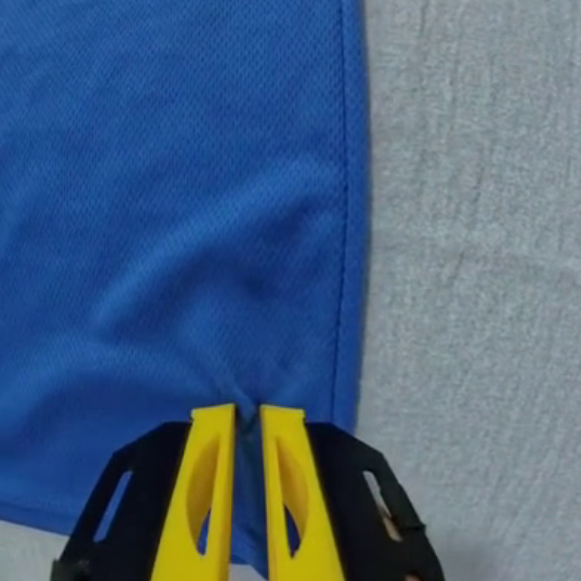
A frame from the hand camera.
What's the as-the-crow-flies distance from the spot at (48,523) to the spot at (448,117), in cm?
Approx. 21.9 centimetres.
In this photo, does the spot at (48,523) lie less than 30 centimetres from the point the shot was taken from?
Yes.
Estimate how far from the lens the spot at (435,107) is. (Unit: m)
Approx. 0.143 metres.
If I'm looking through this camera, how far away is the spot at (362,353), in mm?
Approx. 130 millimetres.
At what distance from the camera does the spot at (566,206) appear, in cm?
Approx. 14.6 centimetres.
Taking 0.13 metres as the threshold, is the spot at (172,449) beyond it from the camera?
No.
